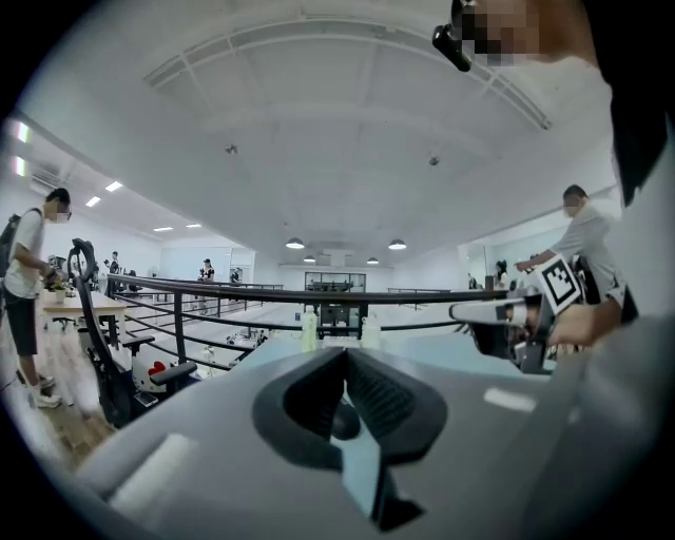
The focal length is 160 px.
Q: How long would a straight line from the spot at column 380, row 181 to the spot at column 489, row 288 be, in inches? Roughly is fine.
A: 140 inches
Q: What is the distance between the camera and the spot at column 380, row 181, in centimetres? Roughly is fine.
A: 364 centimetres
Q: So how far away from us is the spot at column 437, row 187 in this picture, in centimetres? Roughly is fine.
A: 354 centimetres
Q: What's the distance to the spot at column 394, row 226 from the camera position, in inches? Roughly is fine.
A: 230 inches
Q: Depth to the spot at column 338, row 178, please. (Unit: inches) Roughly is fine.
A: 142 inches
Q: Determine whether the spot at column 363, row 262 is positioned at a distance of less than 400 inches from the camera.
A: yes
